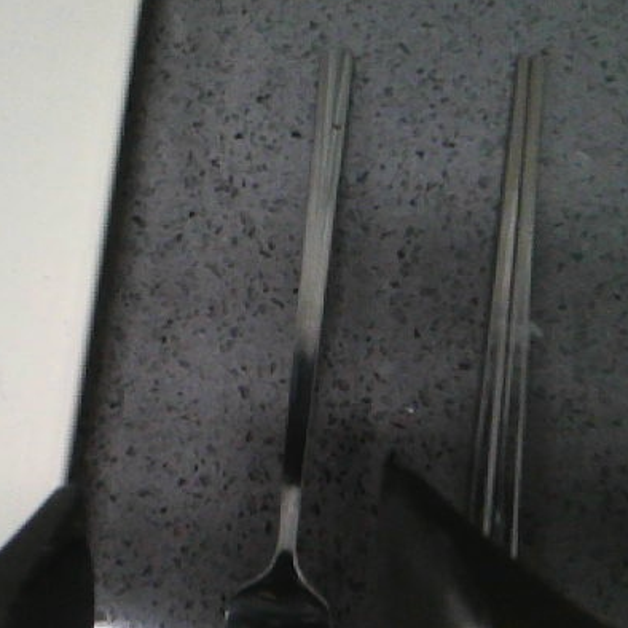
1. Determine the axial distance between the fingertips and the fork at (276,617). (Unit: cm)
4.4 centimetres.
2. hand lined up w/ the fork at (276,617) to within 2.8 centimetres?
No.
